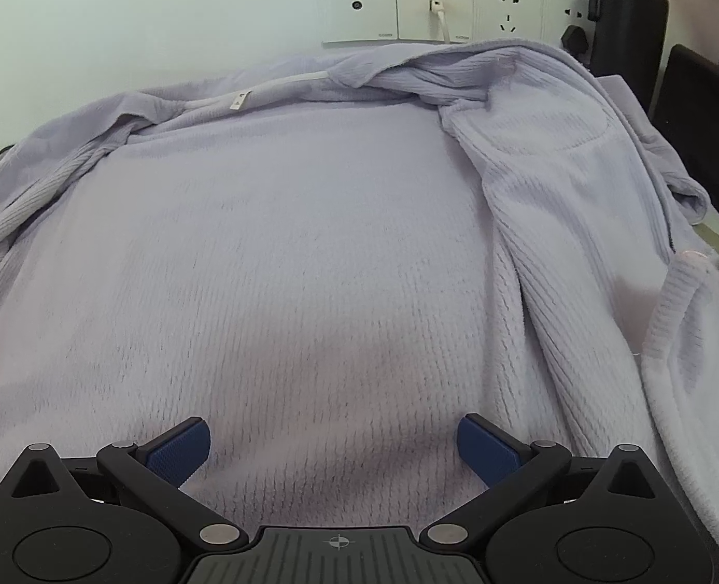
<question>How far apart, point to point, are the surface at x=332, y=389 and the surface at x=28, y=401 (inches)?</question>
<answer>6.8 in</answer>
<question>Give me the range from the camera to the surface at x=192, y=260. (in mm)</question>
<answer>227 mm</answer>
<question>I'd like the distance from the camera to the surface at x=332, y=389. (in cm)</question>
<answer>16.8 cm</answer>
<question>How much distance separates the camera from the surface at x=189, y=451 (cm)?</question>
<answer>10.9 cm</answer>
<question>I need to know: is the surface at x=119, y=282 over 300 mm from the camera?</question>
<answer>nope</answer>
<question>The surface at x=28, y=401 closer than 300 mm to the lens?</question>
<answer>yep</answer>
